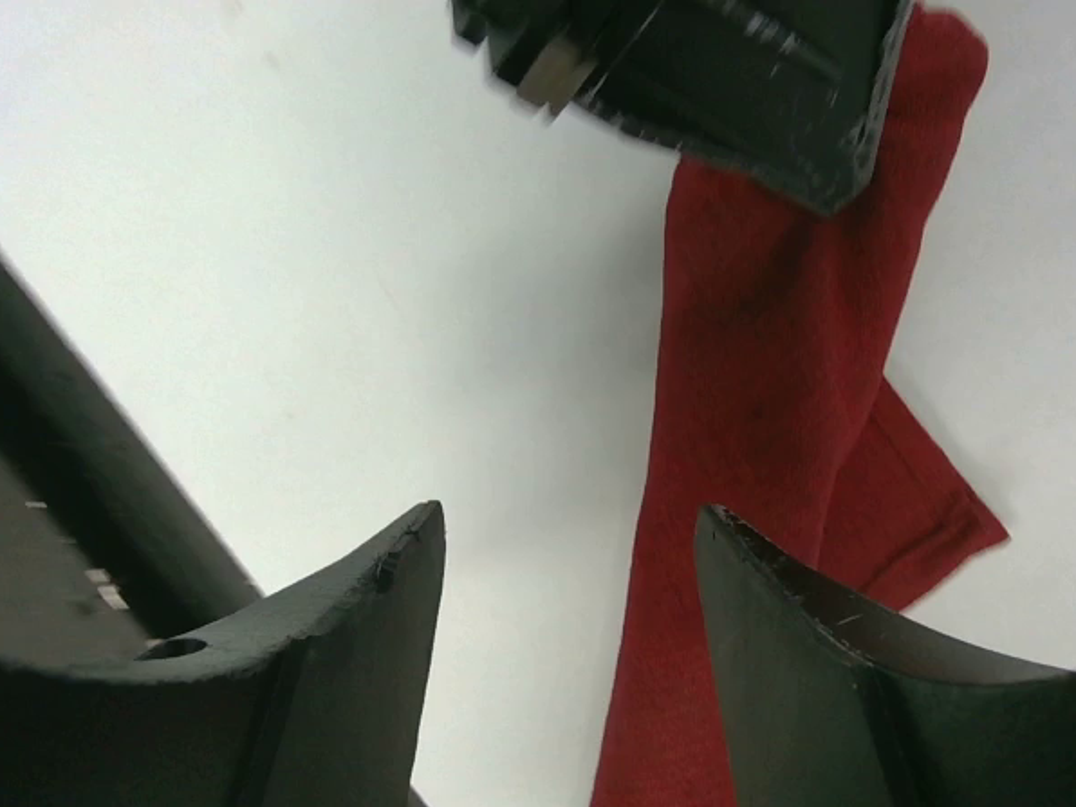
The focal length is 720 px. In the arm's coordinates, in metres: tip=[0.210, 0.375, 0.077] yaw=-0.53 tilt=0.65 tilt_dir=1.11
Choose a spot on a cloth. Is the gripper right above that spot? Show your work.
Cloth: pixel (780, 423)
Spot straight below the gripper: (585, 432)
Offset right in the image ≈ 0.055 m
Offset up in the image ≈ 0.008 m
Image right, in the arm's axes = (cos(yaw), sin(yaw)) = (cos(-0.53), sin(-0.53)) = (0.863, -0.506)
Image up, in the arm's axes = (-sin(yaw), cos(yaw)) = (0.506, 0.863)
Move = offset right · image right + offset up · image up = 0.055 · (0.863, -0.506) + 0.008 · (0.506, 0.863) = (0.052, -0.021) m
New position = tip + move = (0.210, 0.375) + (0.052, -0.021) = (0.262, 0.354) m
Length of the move = √(0.052² + (-0.021)²) = 0.056 m
Lined up (within 0.02 m)? 0.056 ≥ 0.02, so no
